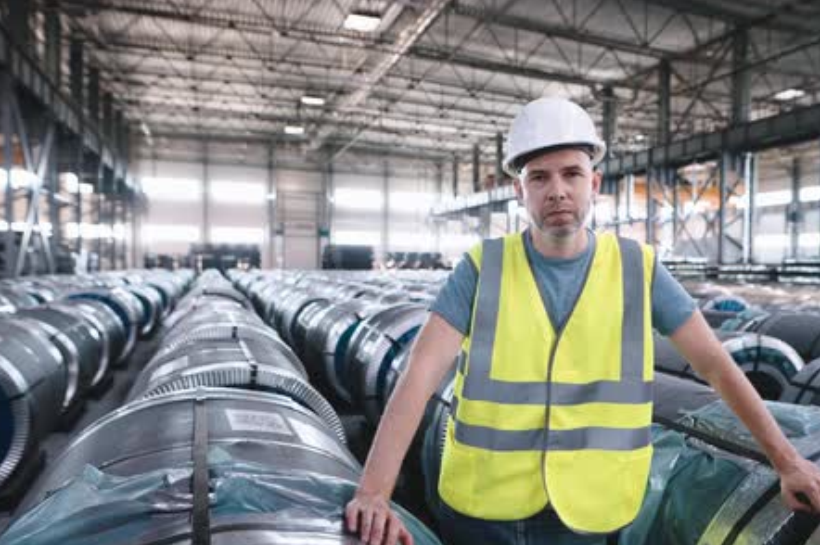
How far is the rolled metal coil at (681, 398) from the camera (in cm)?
249.8
